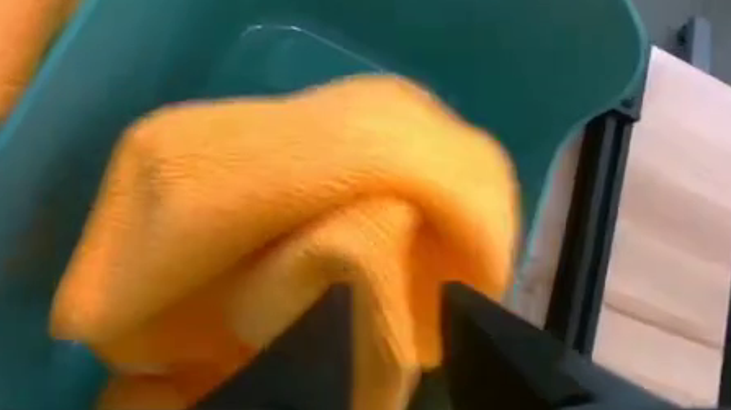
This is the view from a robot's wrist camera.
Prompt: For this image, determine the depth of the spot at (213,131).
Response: 13.9 cm

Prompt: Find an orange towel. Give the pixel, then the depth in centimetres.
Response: (396,252), 12.3 cm

